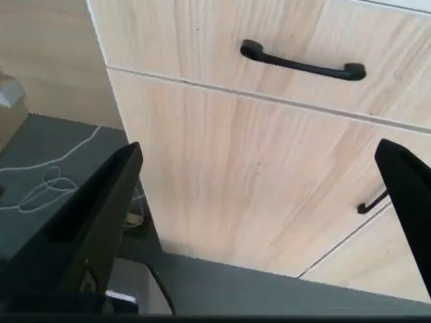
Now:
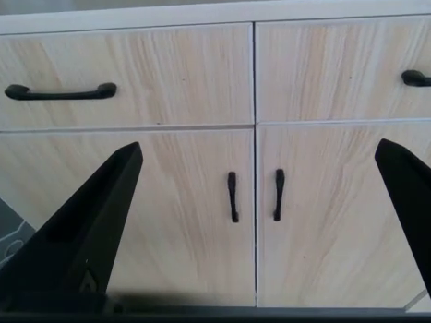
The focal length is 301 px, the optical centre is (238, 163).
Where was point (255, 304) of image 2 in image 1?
[299, 275]
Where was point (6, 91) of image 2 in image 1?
[242, 46]
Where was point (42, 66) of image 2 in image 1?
[298, 29]
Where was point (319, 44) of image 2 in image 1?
out of view
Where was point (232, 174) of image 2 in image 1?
hidden
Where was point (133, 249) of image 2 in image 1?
[226, 212]
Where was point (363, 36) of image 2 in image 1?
out of view
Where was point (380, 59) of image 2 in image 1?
out of view
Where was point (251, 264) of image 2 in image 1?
[330, 245]
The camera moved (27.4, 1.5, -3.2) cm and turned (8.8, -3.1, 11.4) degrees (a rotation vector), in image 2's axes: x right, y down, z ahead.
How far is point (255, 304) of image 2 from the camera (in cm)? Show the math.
Match in image 1: (299, 275)
Lens distortion: small
Without the rotation = (299, 275) rotated by (-8.8, 3.1, -11.4) degrees = (349, 315)
Parallax in x = 349 - 255 = 94 px
Pixels from centre = 349 - 238 = 111 px
Depth = (focal length · move right - pixels from centre · move ahead) / parallax = (301 · 27.4 - 111 · (-3.2)) / 94 = (8247.4 - (-355.2)) / 94 = 8602.6 / 94 = 91.5 cm
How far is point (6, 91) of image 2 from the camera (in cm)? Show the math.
Match in image 1: (242, 46)
Lens distortion: small
Without the rotation = (242, 46) rotated by (-8.8, 3.1, -11.4) degrees = (240, 96)
Parallax in x = 240 - 6 = 234 px
Pixels from centre = 240 - 238 = 2 px
Depth = (focal length · move right - pixels from centre · move ahead) / parallax = (301 · 27.4 - 2 · (-3.2)) / 234 = (8247.4 - (-6.4)) / 234 = 8253.8 / 234 = 35.3 cm
